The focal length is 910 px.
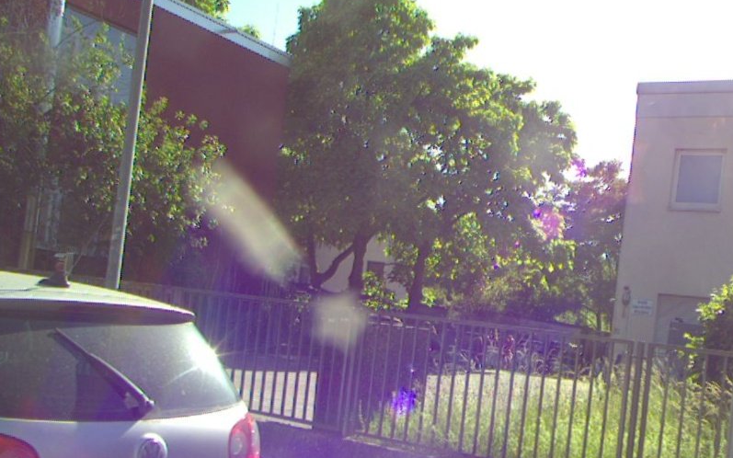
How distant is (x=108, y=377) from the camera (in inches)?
128

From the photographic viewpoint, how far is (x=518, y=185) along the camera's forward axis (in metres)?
30.7

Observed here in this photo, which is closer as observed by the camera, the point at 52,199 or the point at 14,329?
the point at 14,329

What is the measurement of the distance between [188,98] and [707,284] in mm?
14717

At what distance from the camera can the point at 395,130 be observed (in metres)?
28.4

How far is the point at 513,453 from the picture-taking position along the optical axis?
698 cm

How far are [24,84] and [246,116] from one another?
9.44 metres

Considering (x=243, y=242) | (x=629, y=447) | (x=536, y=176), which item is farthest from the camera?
(x=536, y=176)

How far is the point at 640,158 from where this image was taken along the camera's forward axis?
23597mm

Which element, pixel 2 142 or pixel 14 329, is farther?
pixel 2 142

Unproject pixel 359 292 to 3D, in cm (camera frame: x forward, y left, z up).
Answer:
(3287, 22, -225)

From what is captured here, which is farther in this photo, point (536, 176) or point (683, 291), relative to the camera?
point (536, 176)

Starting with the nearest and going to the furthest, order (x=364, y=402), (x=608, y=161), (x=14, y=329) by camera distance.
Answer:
1. (x=14, y=329)
2. (x=364, y=402)
3. (x=608, y=161)

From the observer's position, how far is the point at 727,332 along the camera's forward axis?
990cm

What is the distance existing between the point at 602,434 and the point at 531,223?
1113 inches

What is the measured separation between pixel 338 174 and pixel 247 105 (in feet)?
10.9

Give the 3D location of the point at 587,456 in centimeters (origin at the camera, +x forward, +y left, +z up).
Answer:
(642, -162, -160)

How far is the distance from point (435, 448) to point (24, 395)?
14.7 feet

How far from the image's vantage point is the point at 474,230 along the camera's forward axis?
3698 centimetres

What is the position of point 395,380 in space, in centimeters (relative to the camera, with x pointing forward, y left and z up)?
(838, -28, -135)

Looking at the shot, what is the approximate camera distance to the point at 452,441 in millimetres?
7122

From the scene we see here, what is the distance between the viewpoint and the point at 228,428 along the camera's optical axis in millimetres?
3524

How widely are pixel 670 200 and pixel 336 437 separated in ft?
57.7
